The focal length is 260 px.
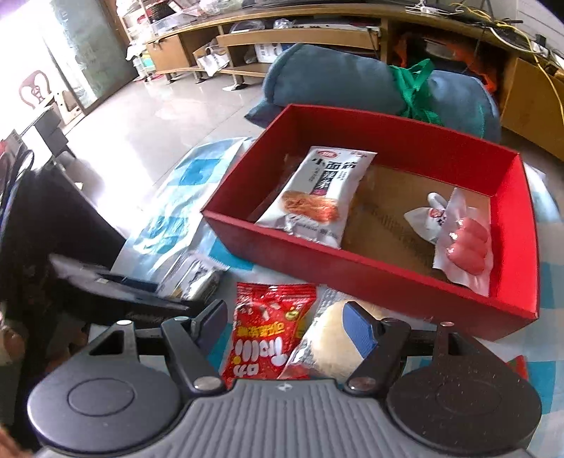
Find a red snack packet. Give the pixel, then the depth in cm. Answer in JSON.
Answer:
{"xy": [267, 327], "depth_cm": 20.5}

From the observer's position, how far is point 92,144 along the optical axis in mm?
1331

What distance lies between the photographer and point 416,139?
0.811 feet

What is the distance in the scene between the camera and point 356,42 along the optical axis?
0.591 meters

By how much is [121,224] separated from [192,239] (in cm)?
67.5

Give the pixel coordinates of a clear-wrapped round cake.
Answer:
(332,341)

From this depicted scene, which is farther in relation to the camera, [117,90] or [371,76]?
[117,90]

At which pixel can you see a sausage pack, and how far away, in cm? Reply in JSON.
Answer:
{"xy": [465, 242], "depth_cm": 19.8}

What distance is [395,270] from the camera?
0.157m

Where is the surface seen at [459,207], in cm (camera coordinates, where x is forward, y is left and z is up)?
(21.2, -17.0, 3.7)

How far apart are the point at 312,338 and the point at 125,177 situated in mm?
1103

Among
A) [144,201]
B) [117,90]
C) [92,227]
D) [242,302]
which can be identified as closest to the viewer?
[242,302]

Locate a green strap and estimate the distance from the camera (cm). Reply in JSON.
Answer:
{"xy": [414, 84], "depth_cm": 28.4}

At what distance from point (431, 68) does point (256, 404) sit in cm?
42.5

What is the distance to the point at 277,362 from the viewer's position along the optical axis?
0.193 meters

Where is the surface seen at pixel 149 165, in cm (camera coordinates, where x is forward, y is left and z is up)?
(93.3, 54.3, 32.1)

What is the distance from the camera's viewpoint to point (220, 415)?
0.148ft

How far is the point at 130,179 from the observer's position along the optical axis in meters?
0.929

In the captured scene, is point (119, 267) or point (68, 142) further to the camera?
point (68, 142)

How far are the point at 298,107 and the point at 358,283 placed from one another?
22.2cm

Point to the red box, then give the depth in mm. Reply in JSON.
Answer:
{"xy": [388, 278], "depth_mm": 166}

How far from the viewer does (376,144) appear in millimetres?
280

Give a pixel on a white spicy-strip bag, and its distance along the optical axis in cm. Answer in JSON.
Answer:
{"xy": [317, 194], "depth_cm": 22.3}
